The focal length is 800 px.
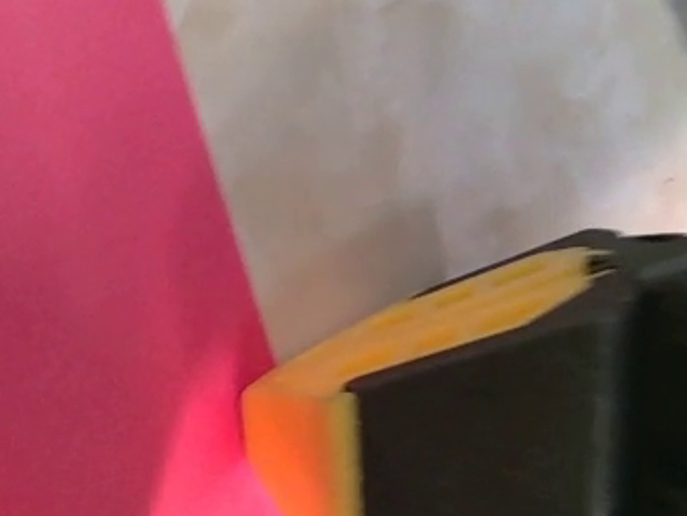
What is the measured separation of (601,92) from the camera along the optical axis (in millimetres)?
198

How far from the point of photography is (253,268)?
14.1 centimetres

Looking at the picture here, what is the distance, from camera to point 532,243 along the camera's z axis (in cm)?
18.5

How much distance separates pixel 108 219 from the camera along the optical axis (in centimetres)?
12.5

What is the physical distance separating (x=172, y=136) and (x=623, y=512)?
0.287ft

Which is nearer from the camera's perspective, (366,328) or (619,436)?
(619,436)

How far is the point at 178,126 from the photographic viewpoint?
0.432ft

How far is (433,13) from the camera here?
164 mm

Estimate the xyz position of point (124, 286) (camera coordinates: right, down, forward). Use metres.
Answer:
(-0.035, 0.005, 0.127)

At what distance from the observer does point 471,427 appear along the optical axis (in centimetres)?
9.4

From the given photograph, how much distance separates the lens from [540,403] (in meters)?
0.092

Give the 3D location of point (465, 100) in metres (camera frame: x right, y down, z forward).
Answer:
(0.025, -0.033, 0.171)

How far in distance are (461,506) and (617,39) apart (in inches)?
5.62

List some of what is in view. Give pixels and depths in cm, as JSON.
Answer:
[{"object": "marbled bench", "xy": [473, 75], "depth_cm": 17.2}]

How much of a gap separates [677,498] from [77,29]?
105 millimetres

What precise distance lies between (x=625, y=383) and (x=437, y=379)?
0.021 m

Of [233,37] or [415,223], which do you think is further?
[415,223]

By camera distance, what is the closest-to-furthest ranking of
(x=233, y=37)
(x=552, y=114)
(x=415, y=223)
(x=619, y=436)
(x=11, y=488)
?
(x=619, y=436)
(x=11, y=488)
(x=233, y=37)
(x=415, y=223)
(x=552, y=114)
